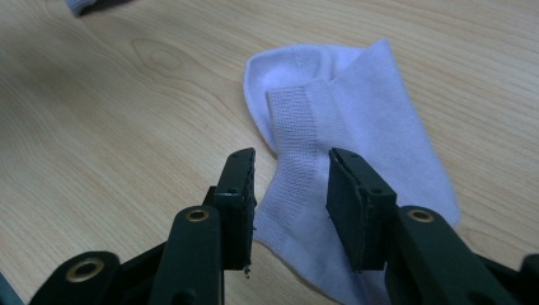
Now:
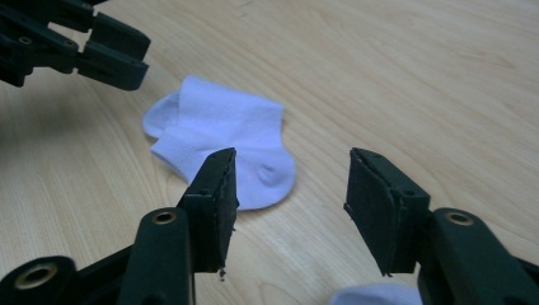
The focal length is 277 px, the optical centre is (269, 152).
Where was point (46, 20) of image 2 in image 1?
moved
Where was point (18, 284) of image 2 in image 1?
on the gripper
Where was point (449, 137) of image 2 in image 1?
out of view
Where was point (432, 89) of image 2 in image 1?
out of view
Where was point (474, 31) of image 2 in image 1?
out of view
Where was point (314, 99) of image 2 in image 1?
out of view
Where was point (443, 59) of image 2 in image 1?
out of view
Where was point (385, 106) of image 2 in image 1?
out of view
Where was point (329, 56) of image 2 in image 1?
out of view
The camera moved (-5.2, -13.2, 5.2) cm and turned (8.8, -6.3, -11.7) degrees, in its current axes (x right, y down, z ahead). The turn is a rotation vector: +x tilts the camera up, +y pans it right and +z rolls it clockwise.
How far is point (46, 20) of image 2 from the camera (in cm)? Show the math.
Match in image 1: it moved, so can't triangulate
Depth by eye ≈ 19.5 cm
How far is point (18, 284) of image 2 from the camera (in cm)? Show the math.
Match in image 1: it moves with the camera, so can't triangulate
Depth by eye ≈ 5.2 cm
